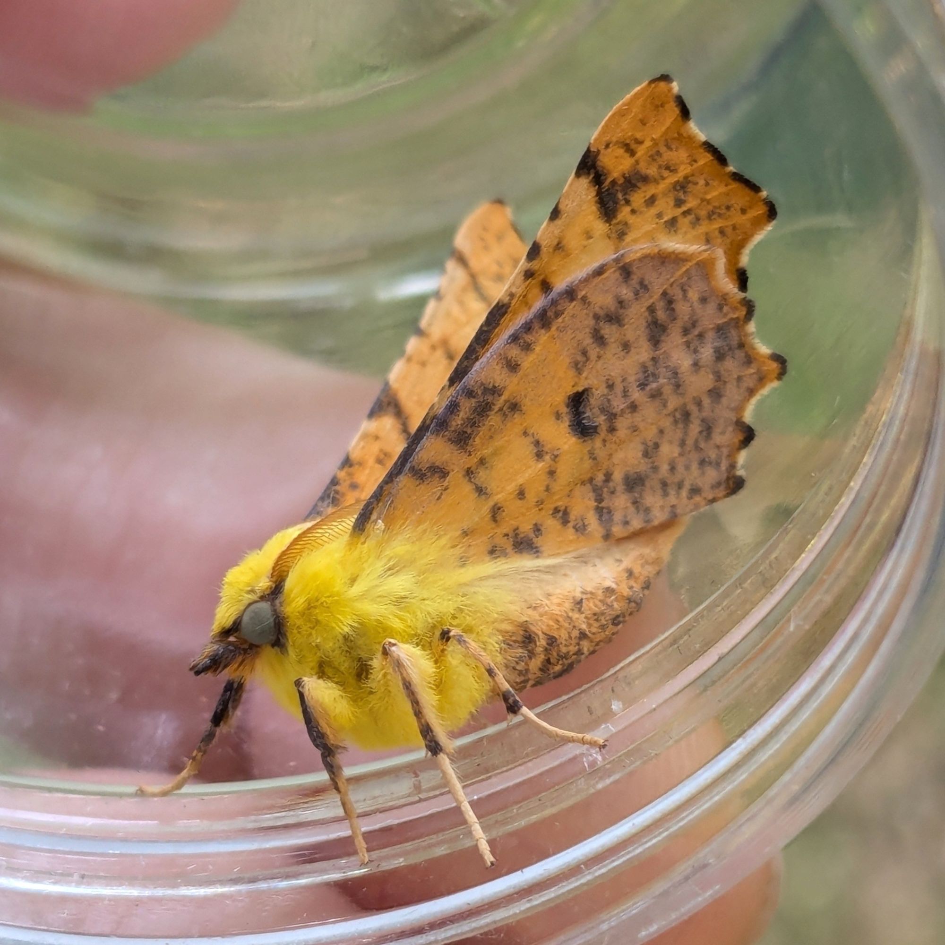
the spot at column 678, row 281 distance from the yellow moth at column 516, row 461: 0.8 cm
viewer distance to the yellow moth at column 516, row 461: 4.6 cm
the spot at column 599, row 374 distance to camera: 4.5 cm
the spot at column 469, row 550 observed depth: 4.7 cm
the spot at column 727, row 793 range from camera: 4.8 cm
